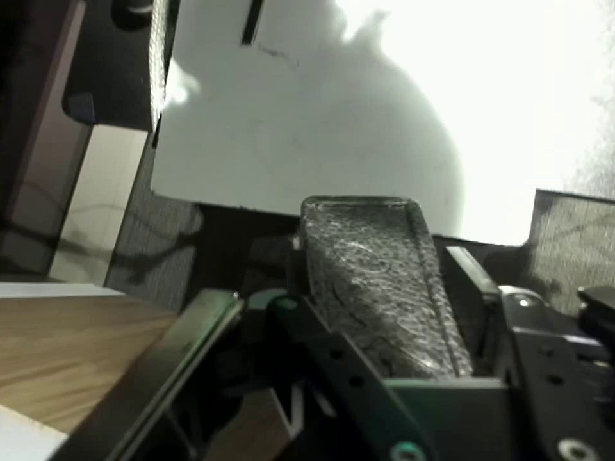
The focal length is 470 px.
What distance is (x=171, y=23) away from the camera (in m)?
0.424

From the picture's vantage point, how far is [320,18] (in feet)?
1.237

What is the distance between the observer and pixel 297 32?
1.250 feet

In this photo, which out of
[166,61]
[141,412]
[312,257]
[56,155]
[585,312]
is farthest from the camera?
[56,155]

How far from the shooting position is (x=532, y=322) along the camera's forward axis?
11.4 centimetres

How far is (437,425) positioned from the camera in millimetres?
86

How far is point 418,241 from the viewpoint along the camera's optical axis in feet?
0.555

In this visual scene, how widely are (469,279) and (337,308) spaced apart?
0.042 meters

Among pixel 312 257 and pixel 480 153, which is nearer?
pixel 312 257

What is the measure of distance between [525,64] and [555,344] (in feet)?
0.958

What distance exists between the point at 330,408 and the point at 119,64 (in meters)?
0.493

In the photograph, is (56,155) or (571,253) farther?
(56,155)

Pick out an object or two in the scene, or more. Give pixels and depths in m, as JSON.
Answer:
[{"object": "duster", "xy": [374, 282], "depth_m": 0.158}]

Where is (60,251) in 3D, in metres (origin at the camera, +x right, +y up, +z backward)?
(-0.807, -0.070, -1.517)

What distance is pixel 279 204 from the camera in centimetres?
37.4

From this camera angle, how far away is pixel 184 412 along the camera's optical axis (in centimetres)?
9.1

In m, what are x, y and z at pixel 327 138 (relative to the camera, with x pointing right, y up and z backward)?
(0.015, 0.072, -0.368)

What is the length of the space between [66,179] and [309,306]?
1.644m
